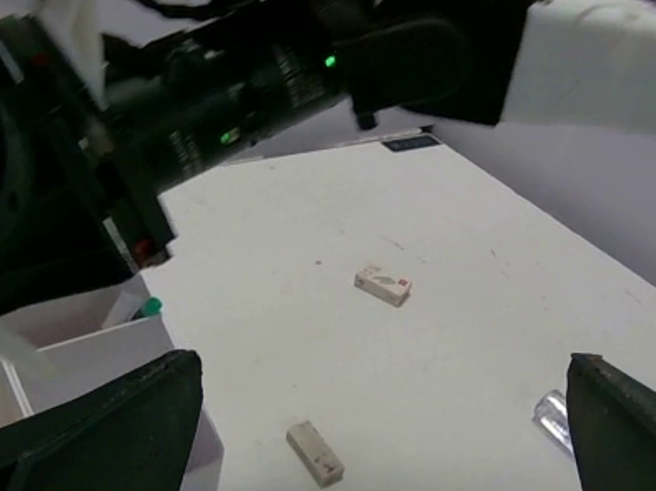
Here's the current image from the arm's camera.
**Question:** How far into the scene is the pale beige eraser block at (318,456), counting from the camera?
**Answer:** Roughly 0.509 meters.

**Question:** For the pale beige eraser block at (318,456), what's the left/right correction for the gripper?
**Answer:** From here, 0.062 meters left.

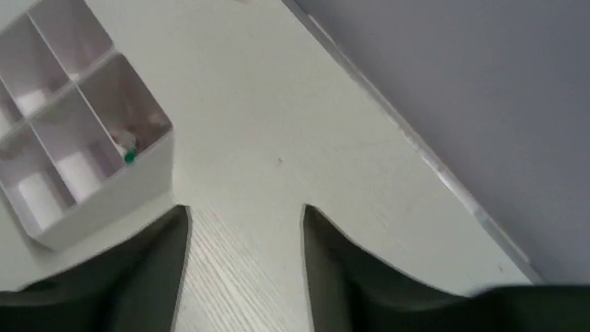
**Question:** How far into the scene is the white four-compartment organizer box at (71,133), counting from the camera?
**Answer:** Roughly 0.411 meters.

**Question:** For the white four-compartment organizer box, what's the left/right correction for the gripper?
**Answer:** From here, 0.191 meters left.

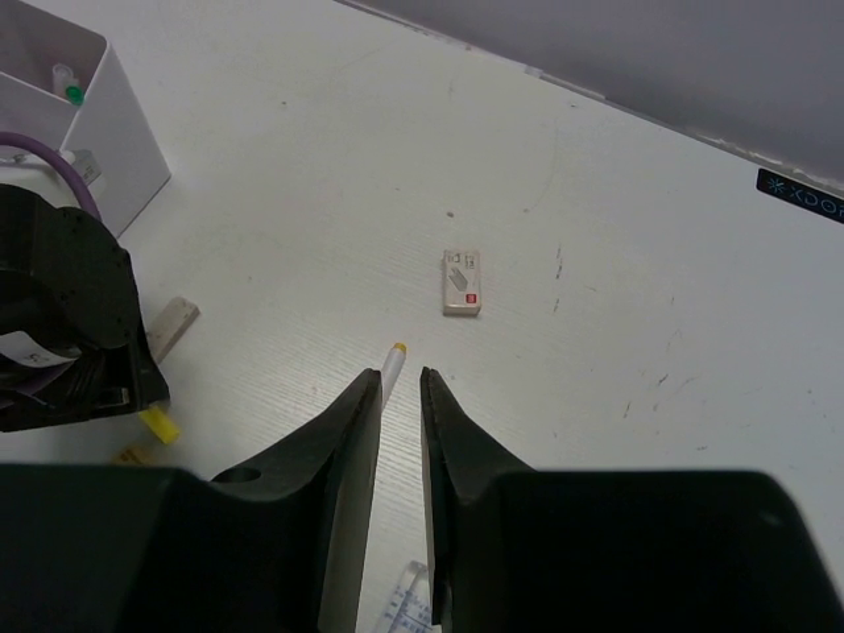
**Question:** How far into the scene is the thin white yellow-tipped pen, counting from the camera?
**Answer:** Roughly 0.410 meters.

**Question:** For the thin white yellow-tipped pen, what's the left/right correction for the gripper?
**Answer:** From here, 0.017 meters left.

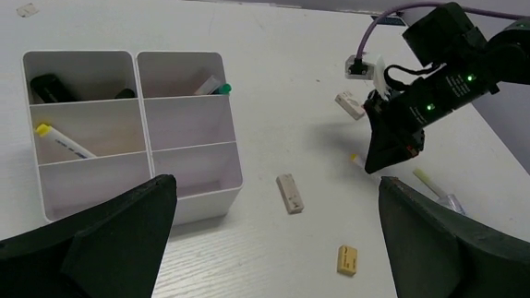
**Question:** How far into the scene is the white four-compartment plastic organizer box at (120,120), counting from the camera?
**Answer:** Roughly 0.375 meters.

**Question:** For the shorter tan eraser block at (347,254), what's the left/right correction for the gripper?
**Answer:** From here, 0.081 meters right.

